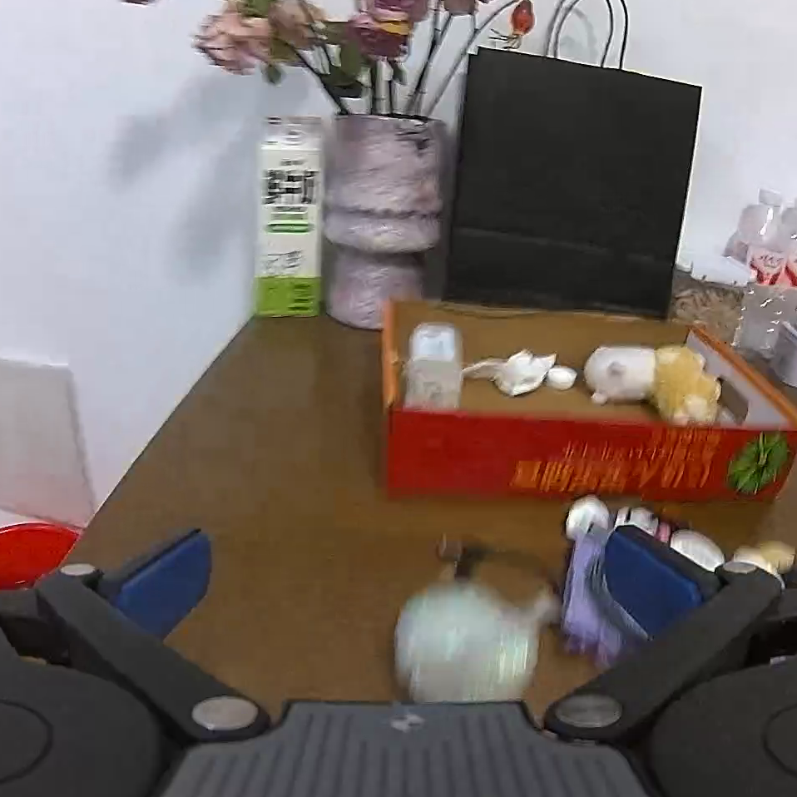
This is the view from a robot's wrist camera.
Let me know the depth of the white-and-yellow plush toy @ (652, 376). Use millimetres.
Looks like 554 mm.
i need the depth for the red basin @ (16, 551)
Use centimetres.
Looks like 92.0 cm.
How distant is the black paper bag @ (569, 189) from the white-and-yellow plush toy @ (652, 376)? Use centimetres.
Around 21.9 cm.
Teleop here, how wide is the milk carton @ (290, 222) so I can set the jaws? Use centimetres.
About 7.1 cm across.
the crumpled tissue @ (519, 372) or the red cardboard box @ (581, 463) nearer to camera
The red cardboard box is in front.
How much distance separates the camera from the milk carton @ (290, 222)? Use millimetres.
Close to 672 mm.
